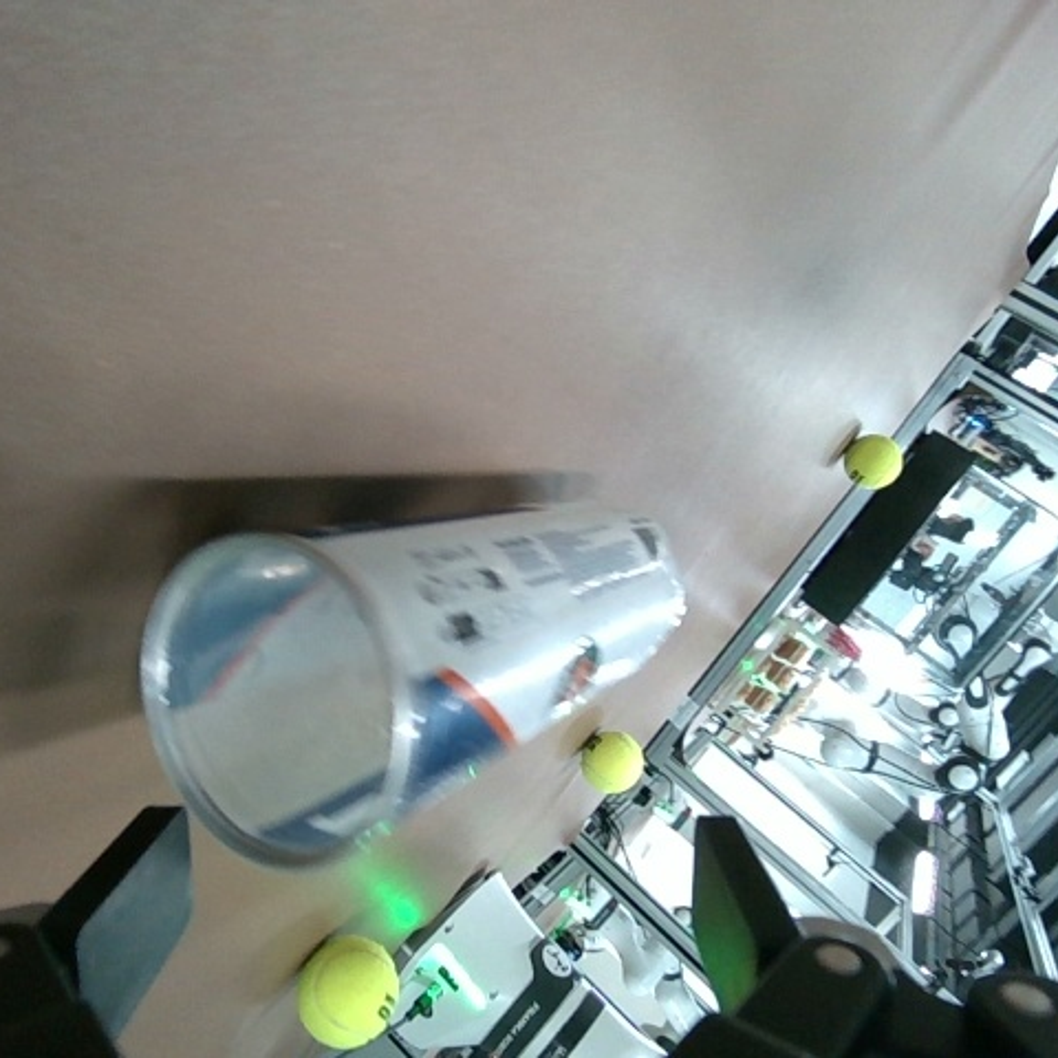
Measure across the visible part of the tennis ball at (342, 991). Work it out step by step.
Real size ≈ 6.4 cm
Edge pixels: (298, 991), (397, 991)
Size in the image = 397 - 298 = 99 px
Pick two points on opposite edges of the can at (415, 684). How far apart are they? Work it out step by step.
Real size ≈ 6.6 cm
Edge pixels: (402, 527), (426, 801)
Size in the image = sqrt((426 - 402)^2 + (801 - 527)^2) = 275 px
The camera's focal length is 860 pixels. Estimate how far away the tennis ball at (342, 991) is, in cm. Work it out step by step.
Depth = focal length * real size / size in the image = 860 * 6.4 / 99 = 55.6 cm
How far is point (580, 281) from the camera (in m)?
0.267
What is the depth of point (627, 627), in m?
0.281
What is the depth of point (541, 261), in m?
0.241
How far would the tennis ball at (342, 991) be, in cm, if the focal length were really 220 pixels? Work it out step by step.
Depth = focal length * real size / size in the image = 220 * 6.4 / 99 = 14.2 cm
